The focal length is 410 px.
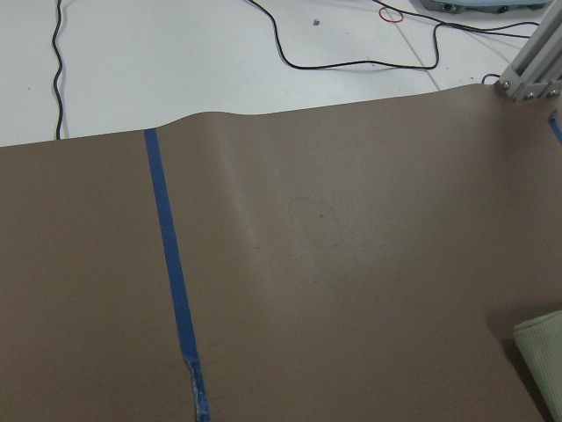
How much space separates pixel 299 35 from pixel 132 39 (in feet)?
0.80

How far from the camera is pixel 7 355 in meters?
0.25

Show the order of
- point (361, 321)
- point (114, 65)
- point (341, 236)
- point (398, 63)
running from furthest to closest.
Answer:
point (398, 63), point (114, 65), point (341, 236), point (361, 321)

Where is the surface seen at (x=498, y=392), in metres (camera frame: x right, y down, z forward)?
(0.147, 0.121, 0.276)

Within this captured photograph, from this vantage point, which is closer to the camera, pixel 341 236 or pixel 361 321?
pixel 361 321

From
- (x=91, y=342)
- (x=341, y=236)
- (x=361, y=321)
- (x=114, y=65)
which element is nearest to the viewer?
(x=91, y=342)

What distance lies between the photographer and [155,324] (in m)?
0.27

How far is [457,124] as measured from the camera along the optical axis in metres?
0.41

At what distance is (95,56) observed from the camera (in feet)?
1.77

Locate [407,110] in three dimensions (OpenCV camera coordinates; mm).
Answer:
(126, -103, 409)

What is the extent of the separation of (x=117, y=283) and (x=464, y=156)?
0.32 m

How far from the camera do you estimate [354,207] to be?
34.0 centimetres

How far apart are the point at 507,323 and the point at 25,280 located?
0.34 m

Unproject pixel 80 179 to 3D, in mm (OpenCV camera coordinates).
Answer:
(-158, -26, 321)

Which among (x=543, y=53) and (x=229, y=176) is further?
(x=543, y=53)

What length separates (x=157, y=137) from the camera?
35.1cm

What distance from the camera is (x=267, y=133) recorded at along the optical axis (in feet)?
1.21

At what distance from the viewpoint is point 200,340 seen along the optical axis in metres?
0.27

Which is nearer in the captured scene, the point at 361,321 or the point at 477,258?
the point at 361,321

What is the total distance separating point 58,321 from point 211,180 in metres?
0.15

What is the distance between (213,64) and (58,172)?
12.11 inches

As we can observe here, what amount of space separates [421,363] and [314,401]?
0.08m

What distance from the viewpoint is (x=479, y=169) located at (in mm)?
380
